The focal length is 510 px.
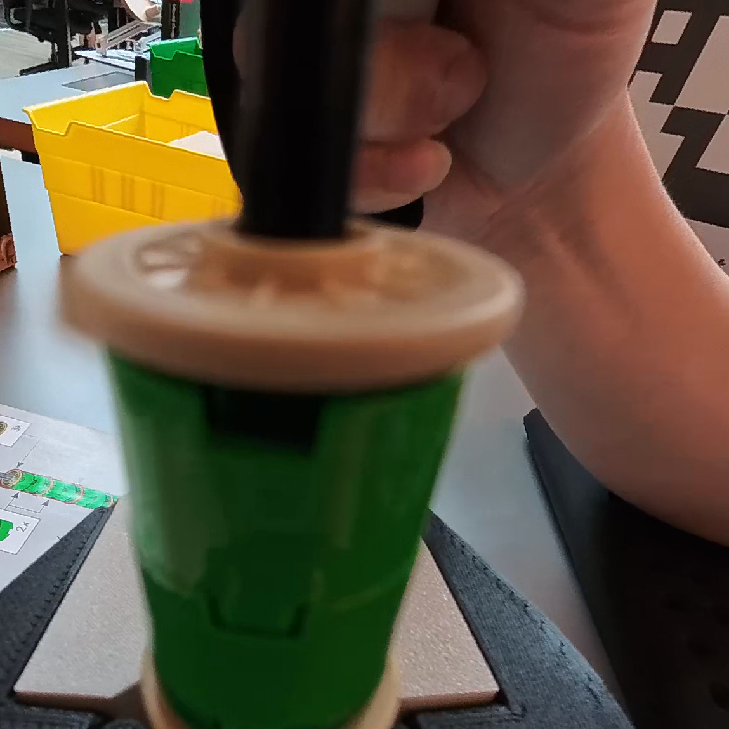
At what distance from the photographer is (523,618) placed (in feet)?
0.243

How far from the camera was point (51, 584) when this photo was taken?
67 millimetres

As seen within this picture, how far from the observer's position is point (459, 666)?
0.065 m

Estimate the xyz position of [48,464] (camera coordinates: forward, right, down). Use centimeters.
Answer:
(22.4, -15.6, 4.9)

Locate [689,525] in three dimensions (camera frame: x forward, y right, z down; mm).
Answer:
(281, 159, 86)

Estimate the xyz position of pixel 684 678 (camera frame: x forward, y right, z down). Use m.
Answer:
(0.214, 0.126, 0.129)

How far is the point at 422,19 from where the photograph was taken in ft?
0.361

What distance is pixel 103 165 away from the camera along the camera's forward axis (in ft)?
1.209

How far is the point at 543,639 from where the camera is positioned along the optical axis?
0.232 feet

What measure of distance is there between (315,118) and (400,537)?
3.0 cm

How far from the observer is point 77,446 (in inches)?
9.41

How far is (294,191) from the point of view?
0.036 metres

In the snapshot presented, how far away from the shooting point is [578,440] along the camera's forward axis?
10.28 inches
